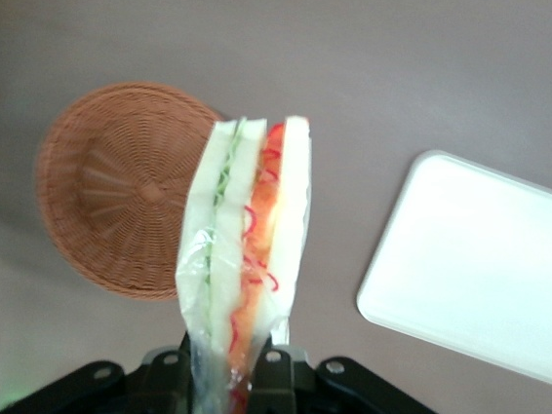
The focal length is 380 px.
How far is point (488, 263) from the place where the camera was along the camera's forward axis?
1.778 feet

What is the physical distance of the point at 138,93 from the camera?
475mm

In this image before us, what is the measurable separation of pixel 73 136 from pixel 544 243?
668mm

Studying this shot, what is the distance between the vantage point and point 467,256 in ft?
1.77

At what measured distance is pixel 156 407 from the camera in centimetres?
8.7

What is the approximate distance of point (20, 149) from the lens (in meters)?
0.55

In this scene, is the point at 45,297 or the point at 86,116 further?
the point at 45,297

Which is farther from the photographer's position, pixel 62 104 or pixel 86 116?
pixel 62 104

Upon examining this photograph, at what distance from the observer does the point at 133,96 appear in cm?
48.1

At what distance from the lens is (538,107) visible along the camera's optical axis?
490 mm

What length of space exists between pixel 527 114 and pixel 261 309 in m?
0.52

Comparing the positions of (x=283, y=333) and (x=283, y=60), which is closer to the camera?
(x=283, y=333)

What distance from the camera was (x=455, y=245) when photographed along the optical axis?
0.54m

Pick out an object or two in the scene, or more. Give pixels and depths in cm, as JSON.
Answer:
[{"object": "sandwich", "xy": [247, 246], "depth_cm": 12.9}]

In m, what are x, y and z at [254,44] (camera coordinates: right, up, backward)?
(-0.029, 0.215, -0.495)

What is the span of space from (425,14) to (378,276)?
14.14 inches

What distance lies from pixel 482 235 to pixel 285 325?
1.621 ft

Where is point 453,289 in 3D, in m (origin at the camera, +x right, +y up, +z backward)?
(0.262, -0.122, -0.554)
